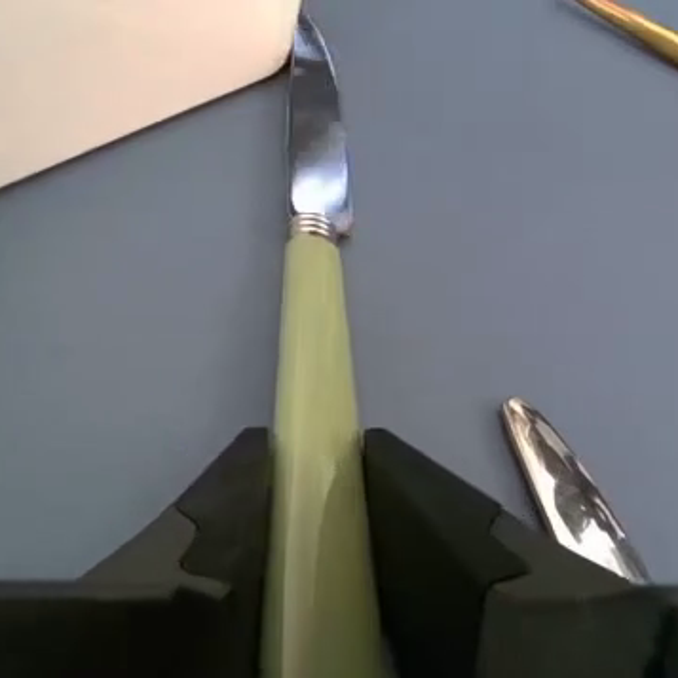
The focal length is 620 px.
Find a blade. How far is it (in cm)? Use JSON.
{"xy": [314, 122], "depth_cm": 14.5}
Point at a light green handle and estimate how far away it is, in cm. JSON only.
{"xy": [321, 646], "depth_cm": 7.8}
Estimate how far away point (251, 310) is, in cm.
12.4
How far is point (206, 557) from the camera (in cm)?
6.2
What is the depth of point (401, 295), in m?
0.125
